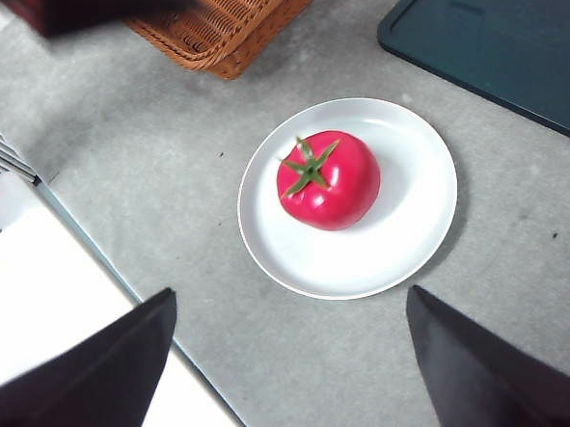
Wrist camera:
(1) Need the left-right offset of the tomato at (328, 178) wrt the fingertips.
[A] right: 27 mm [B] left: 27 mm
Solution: A
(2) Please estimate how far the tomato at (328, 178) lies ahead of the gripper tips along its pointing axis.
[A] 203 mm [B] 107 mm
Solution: A
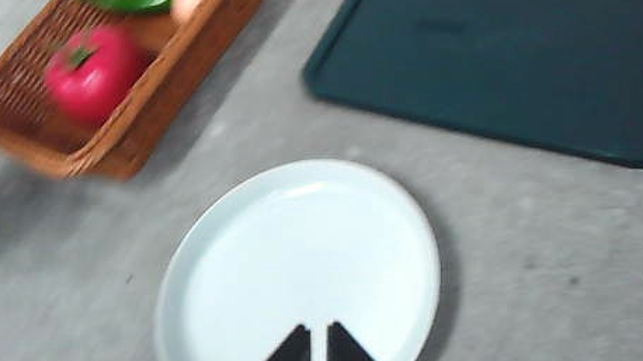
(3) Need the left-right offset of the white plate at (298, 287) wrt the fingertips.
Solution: left: 12 mm
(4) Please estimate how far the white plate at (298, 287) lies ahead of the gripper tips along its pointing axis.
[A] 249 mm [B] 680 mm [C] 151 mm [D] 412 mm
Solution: A
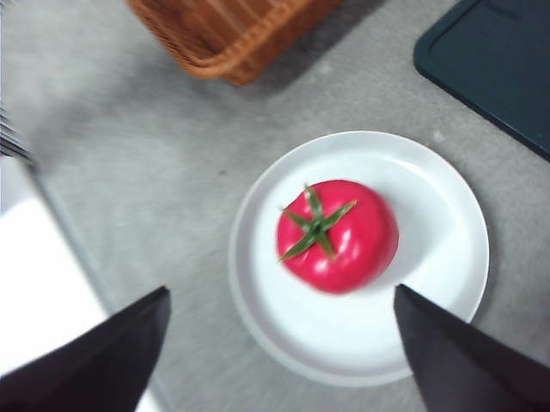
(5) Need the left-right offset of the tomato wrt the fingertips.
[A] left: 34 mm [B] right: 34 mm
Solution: B
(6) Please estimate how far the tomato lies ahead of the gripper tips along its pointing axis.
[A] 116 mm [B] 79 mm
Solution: A
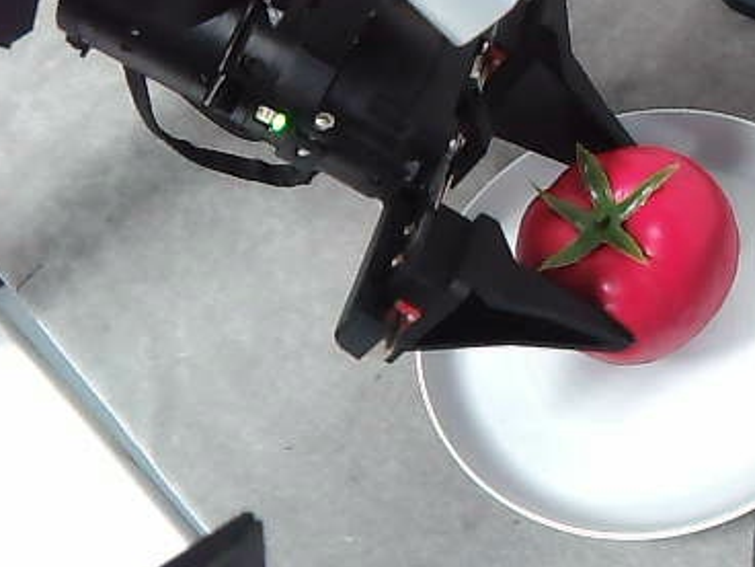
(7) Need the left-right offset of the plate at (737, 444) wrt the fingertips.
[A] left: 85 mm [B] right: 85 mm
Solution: B
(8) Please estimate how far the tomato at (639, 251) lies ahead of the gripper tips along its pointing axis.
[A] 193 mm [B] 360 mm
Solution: A
